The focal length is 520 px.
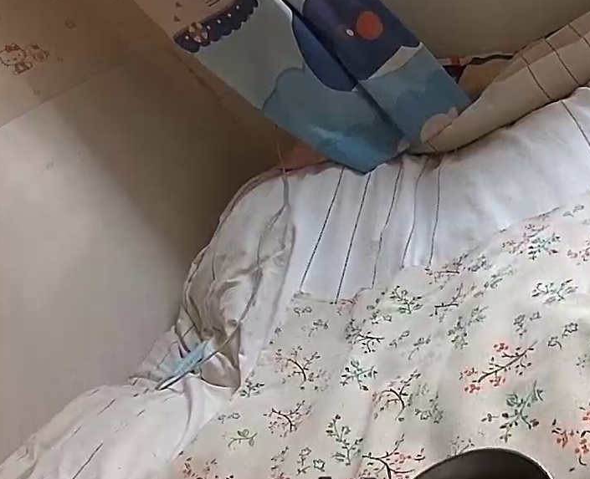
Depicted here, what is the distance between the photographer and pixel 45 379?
0.79 metres

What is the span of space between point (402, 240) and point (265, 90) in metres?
0.47

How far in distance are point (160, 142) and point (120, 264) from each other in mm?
350

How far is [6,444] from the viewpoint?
69.4 cm

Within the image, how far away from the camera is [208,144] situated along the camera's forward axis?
4.202ft

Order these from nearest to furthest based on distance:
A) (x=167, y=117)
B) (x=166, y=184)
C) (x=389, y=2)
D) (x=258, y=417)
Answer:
(x=258, y=417)
(x=389, y=2)
(x=166, y=184)
(x=167, y=117)

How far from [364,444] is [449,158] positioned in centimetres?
61.0

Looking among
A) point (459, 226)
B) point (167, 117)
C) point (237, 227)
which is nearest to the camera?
point (459, 226)

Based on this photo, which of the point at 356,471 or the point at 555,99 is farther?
the point at 555,99

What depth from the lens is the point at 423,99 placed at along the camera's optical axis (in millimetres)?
896

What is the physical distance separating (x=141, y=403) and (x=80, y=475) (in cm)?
15.4

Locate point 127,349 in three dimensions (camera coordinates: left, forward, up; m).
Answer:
(0.310, 0.899, -0.188)

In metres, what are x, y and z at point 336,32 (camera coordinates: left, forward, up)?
(-0.067, 0.922, 0.398)

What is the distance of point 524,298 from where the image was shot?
0.38m

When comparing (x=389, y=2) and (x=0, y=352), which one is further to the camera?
(x=389, y=2)

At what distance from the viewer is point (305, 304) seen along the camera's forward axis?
2.245 ft

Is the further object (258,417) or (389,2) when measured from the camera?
(389,2)

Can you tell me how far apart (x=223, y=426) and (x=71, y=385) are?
1.430 feet

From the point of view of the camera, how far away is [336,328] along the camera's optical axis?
0.63 meters

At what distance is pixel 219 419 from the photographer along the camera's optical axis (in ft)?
1.71

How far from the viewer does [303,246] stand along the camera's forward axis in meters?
0.77

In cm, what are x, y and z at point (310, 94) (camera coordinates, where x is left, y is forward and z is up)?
(-2.3, 93.8, 27.4)

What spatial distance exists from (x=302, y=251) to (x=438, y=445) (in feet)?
1.57
